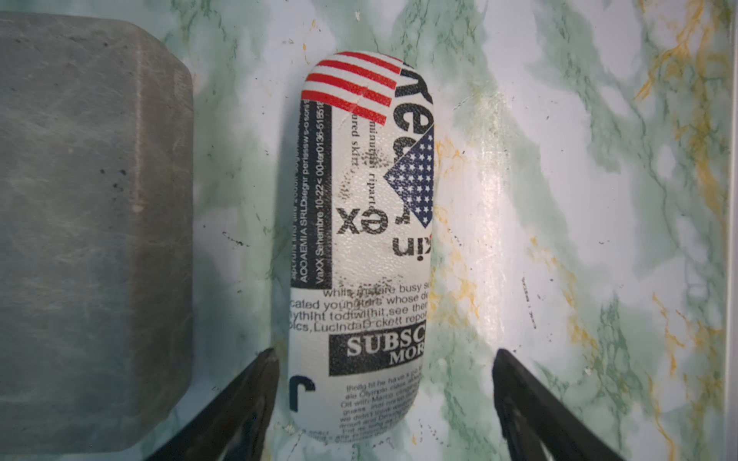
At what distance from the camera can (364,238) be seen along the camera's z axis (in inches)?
4.09

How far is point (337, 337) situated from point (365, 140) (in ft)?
0.242

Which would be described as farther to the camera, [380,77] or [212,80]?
[212,80]

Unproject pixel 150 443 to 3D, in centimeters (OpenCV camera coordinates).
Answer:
(-12.1, 11.1, 13.5)

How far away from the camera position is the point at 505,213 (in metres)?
0.143

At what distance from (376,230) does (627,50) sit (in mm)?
174

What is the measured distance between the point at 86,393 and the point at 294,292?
0.293 ft

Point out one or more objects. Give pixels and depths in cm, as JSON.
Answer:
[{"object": "grey box", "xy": [88, 224], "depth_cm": 10.0}, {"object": "eyeglass case", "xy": [359, 247], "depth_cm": 10.4}]

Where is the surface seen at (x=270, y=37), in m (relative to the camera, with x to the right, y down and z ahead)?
(-0.058, -0.088, 0.135)

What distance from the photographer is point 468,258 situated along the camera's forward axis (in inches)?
5.60

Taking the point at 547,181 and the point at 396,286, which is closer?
the point at 396,286

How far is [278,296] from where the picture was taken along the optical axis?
5.41 inches

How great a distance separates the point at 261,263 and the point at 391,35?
0.437 feet

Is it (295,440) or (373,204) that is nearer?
(373,204)

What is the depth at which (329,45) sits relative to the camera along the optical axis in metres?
0.137

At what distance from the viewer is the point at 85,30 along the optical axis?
0.324 ft

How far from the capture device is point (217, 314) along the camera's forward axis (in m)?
0.136

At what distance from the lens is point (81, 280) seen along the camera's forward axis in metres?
0.100
